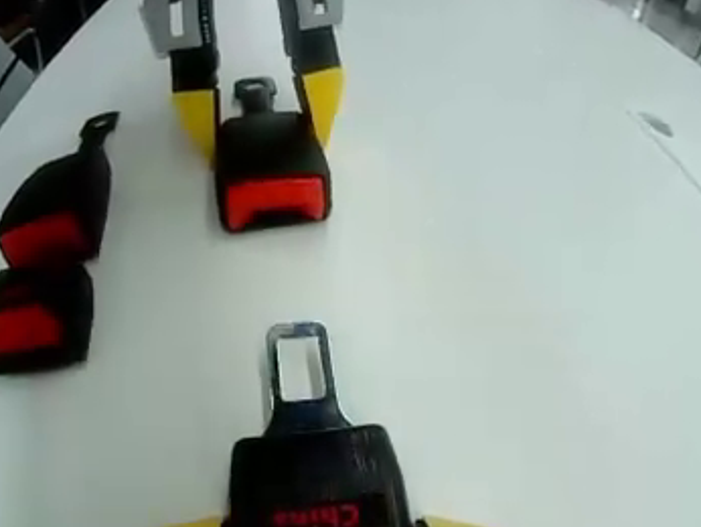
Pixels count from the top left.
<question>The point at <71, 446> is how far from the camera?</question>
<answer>~121 mm</answer>
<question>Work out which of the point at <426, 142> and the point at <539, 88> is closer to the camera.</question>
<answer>The point at <426, 142></answer>
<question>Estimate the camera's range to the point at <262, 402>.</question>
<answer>~143 mm</answer>
